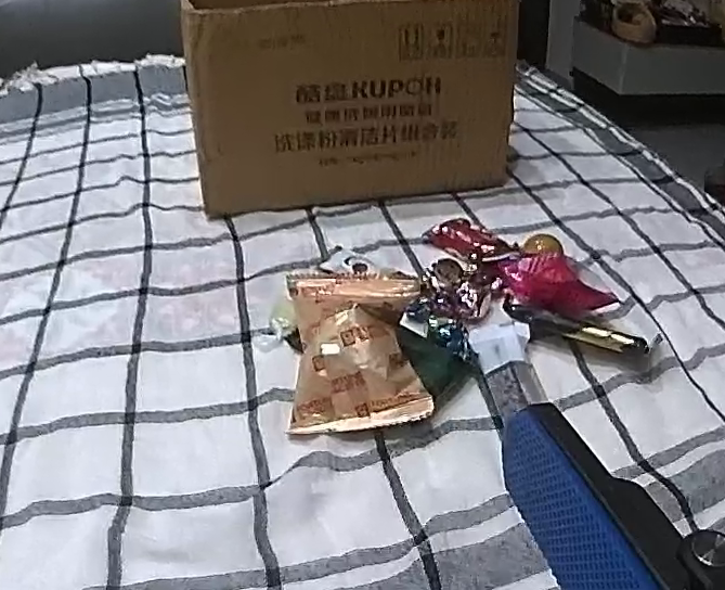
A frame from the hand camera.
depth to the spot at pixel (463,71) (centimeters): 44
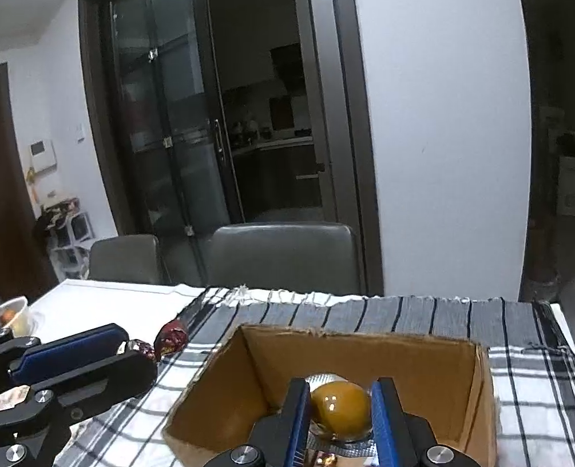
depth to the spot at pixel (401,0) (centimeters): 100
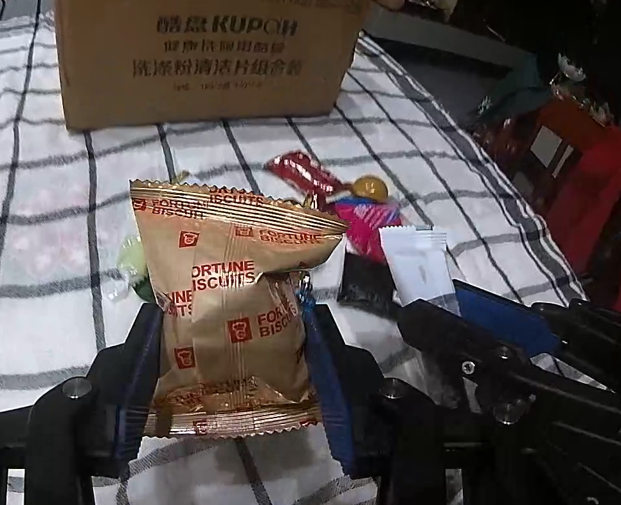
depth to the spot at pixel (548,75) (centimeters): 305
